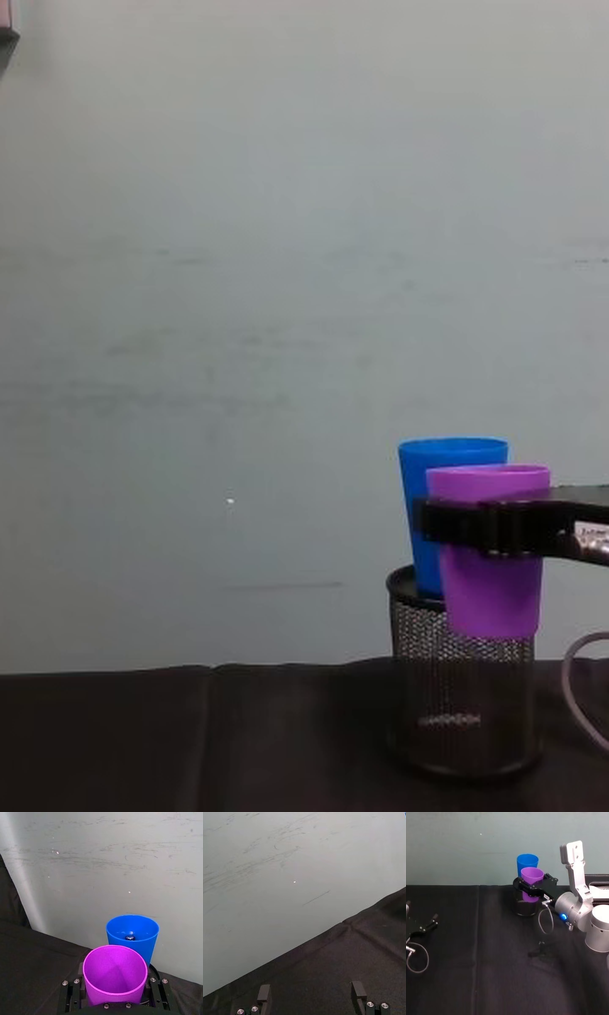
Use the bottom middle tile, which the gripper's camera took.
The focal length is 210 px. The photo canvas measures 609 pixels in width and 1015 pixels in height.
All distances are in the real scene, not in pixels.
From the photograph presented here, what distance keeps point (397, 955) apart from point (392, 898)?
0.583 ft

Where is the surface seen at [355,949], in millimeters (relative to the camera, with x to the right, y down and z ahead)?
(88, 63, 357)

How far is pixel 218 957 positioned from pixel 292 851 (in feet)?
1.384

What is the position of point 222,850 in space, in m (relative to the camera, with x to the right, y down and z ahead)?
(-0.237, -0.182, 0.585)

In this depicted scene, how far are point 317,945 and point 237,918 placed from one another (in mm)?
353

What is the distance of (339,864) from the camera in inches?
28.73

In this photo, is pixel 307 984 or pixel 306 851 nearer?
pixel 307 984

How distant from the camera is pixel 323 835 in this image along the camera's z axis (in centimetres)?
67.6

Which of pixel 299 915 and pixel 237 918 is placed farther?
pixel 299 915

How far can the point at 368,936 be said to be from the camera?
37.4 cm

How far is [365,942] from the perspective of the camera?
1.193ft

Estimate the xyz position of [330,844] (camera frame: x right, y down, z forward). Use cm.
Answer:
(9.0, -23.4, 69.5)

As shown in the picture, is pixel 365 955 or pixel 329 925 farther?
pixel 329 925

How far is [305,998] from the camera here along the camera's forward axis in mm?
306

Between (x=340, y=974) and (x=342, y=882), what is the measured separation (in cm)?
49.0

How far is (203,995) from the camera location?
0.703 metres

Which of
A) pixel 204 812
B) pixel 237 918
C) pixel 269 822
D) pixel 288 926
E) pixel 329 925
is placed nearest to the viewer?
pixel 204 812

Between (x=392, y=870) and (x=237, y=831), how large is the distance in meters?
0.600

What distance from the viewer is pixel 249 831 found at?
0.595m

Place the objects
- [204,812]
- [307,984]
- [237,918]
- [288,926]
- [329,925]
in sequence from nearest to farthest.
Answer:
[307,984] < [204,812] < [237,918] < [288,926] < [329,925]

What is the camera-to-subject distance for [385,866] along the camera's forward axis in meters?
0.802

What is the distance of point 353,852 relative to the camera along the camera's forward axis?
2.407 ft

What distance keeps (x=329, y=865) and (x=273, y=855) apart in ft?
0.655
